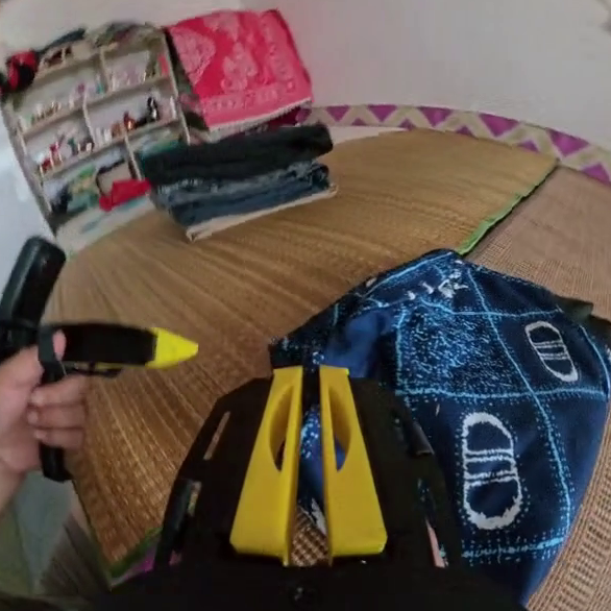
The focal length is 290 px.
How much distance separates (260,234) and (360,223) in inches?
11.58

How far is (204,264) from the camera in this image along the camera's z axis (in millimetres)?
793

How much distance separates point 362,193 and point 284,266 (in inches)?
20.78

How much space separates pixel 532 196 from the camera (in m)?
1.004

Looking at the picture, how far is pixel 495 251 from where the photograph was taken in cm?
68.9

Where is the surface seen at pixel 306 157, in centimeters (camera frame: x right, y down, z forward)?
(-0.1, -48.0, 91.1)

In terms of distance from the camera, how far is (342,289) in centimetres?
61.8

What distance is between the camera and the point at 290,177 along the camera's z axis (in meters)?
0.930

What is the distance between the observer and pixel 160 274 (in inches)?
31.76

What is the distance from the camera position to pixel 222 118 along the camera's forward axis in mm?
2669

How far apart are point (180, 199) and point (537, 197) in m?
1.368

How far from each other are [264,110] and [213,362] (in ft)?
10.431

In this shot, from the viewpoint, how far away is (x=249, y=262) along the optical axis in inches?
29.70

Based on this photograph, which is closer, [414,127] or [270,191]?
[270,191]

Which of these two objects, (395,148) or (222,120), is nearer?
(395,148)

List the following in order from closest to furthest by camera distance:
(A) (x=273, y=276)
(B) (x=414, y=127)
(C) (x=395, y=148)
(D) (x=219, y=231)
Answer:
(A) (x=273, y=276)
(D) (x=219, y=231)
(C) (x=395, y=148)
(B) (x=414, y=127)

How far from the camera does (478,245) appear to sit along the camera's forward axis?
71.3cm

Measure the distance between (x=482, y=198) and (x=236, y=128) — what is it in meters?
2.721

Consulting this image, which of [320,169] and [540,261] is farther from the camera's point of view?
[320,169]

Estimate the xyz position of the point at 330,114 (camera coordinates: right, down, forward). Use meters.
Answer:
(0.246, -2.113, 2.932)

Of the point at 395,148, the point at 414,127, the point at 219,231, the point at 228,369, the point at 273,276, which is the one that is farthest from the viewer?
the point at 414,127

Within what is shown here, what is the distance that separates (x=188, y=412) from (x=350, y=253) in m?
0.516

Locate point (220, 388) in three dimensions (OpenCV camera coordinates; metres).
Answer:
(-0.144, 0.134, 0.464)
